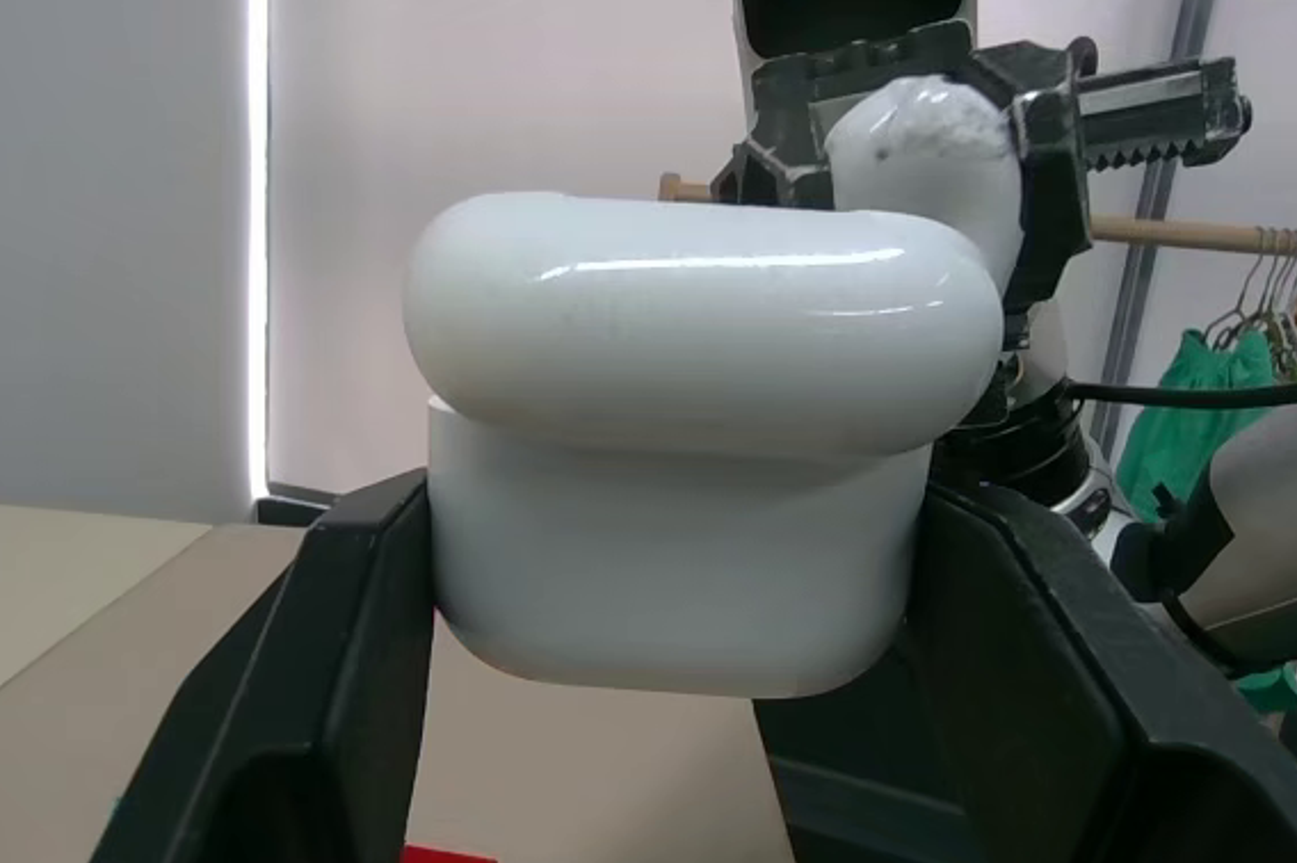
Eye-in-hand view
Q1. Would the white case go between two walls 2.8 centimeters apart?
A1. no

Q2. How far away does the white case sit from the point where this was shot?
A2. approximately 7.7 centimeters

